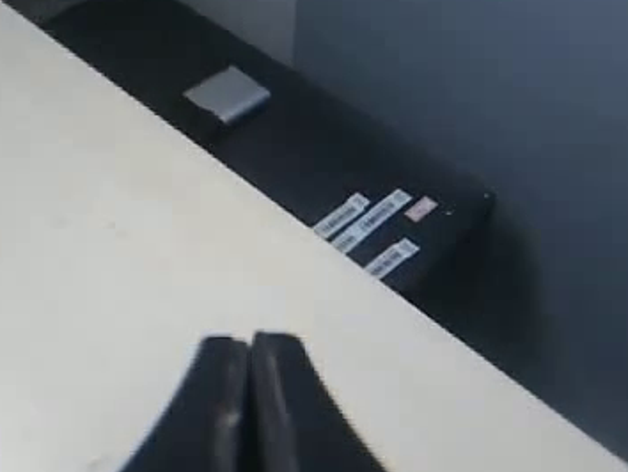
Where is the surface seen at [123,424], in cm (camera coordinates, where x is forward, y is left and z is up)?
(44.9, 9.7, -9.6)

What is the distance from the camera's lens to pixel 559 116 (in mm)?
769

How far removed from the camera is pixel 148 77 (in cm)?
94.3

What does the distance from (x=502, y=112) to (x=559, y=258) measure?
0.155 meters

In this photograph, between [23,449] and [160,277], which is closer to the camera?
[23,449]

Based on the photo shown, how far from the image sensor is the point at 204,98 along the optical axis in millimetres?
924

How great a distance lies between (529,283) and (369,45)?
11.45 inches

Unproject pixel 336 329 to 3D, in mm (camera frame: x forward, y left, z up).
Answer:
(505, -12, -53)

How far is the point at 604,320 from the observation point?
86.6 centimetres

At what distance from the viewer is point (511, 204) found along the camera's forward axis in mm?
870

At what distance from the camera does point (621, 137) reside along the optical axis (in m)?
0.737

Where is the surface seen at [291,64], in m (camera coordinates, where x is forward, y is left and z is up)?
(1.010, 0.026, 0.200)

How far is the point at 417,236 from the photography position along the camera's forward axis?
840 millimetres

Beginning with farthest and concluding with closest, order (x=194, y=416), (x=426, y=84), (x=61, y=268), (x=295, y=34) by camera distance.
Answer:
(x=295, y=34)
(x=426, y=84)
(x=61, y=268)
(x=194, y=416)

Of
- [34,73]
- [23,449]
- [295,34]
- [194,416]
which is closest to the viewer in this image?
[194,416]

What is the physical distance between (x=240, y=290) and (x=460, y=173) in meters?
0.427

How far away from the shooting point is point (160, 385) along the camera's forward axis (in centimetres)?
46.7

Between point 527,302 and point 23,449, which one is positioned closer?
point 23,449

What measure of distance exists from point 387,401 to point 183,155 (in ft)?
0.739

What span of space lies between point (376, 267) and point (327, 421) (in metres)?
0.724

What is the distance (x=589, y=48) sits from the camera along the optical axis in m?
0.711

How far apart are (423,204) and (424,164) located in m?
0.053
